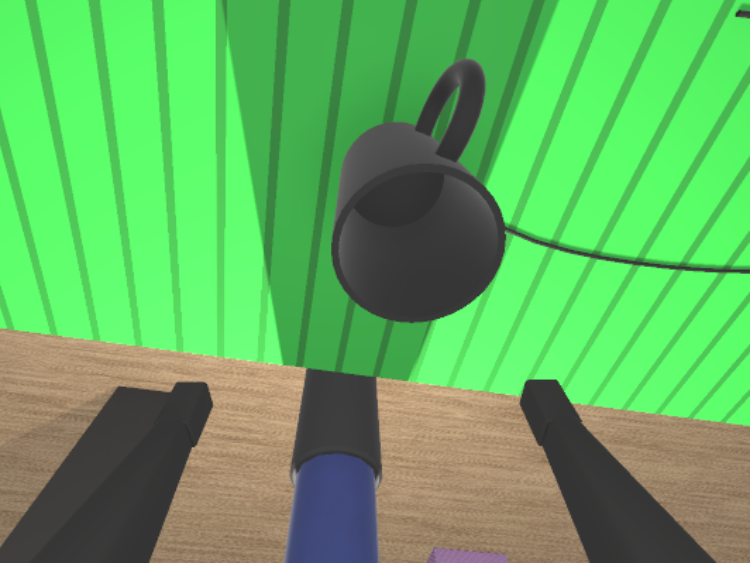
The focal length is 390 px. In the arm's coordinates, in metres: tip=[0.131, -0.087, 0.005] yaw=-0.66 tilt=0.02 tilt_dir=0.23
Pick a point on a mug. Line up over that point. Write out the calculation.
Mug: at (417, 218)
Going straight down, the gripper lands at: (362, 301)
Gap right in the picture ≈ 0.039 m
Gap up in the picture ≈ -0.003 m
Picture right, in the arm's axes = (cos(yaw), sin(yaw)) = (cos(-0.66), sin(-0.66)) = (0.790, -0.613)
Picture up, in the arm's axes = (-sin(yaw), cos(yaw)) = (0.613, 0.790)
Move = gap right × picture right + gap up × picture up = 0.039 × (0.790, -0.613) + (-0.003) × (0.613, 0.790) = (0.029, -0.026) m
Target = tip + move = (0.131, -0.087) + (0.029, -0.026) = (0.160, -0.113) m
Distance to move = √(0.029² + (-0.026)²) = 0.039 m
Already lined up (within 0.02 m)? 0.039 ≥ 0.02, so no
